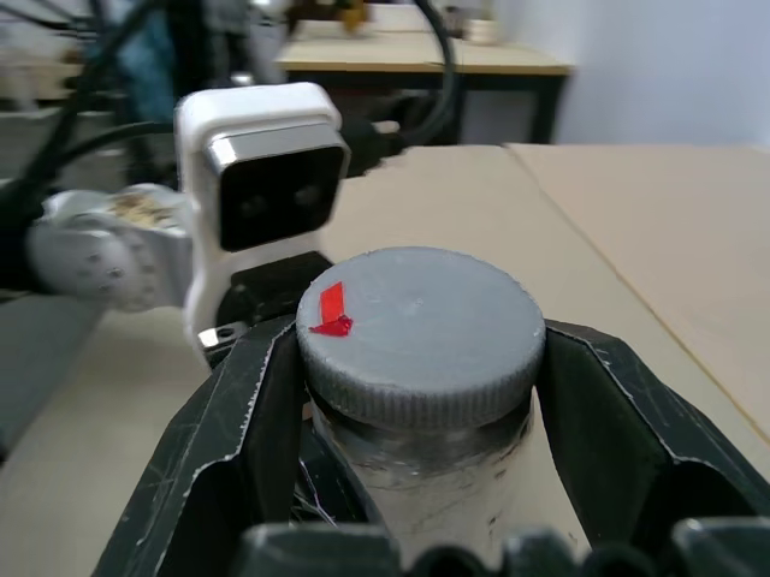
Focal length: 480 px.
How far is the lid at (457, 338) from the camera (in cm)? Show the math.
Physical size ≈ 4.5 cm
Edge pixels: (298, 338), (544, 338)
Size in pixels = 544 − 298 = 246 px
Depth = focal length × physical size ÷ size in pixels = 480 × 4.5 ÷ 246 = 8.8 cm
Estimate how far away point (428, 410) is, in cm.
7.7
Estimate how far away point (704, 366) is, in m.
0.302
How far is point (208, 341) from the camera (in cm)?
15.3
